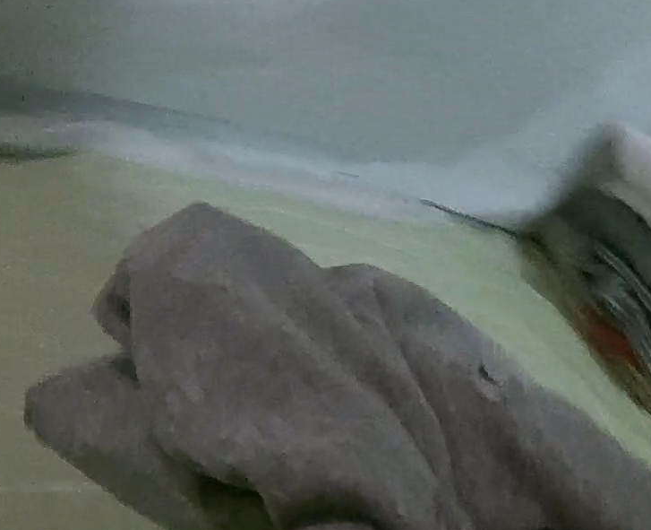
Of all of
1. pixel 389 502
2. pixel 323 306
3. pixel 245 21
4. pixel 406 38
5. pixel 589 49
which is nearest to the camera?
pixel 389 502

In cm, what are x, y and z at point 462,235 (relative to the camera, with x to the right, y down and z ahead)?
(15.6, -3.6, 76.0)

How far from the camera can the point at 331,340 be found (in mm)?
141

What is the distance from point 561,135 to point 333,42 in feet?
1.079

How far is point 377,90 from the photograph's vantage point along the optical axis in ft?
1.980

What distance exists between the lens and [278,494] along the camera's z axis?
4.67 inches

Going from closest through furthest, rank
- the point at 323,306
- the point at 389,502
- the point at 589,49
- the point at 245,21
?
1. the point at 389,502
2. the point at 323,306
3. the point at 245,21
4. the point at 589,49

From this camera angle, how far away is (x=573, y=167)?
76.8 centimetres

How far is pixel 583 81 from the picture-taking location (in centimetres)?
69.0

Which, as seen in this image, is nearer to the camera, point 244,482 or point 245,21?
point 244,482

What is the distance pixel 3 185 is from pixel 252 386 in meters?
0.387

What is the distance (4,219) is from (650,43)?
0.682 meters

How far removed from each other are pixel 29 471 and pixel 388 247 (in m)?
0.433

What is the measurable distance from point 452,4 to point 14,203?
1.302 ft

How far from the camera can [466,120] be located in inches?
26.50

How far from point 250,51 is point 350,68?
9.6cm

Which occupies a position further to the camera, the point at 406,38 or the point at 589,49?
the point at 589,49

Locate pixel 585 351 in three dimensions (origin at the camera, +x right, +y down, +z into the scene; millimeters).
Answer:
(285, 91, 693)

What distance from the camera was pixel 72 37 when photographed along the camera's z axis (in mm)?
452

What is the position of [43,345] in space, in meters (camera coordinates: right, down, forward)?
(-0.156, 0.039, 0.342)

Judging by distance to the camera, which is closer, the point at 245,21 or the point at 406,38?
the point at 245,21

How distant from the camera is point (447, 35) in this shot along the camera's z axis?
0.586 metres

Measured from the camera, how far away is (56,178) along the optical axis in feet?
1.560
